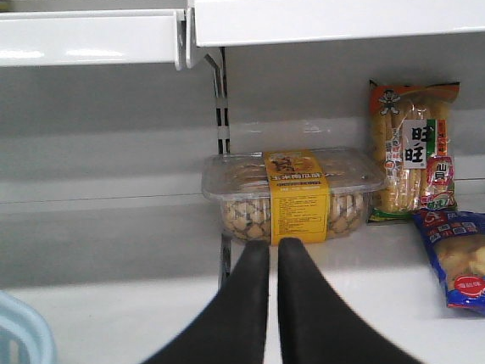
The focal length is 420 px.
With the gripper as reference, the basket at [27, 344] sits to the left.
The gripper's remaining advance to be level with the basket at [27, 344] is 11.3 cm.
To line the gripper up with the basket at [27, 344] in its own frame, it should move 15.7 cm to the left and 13.6 cm down.
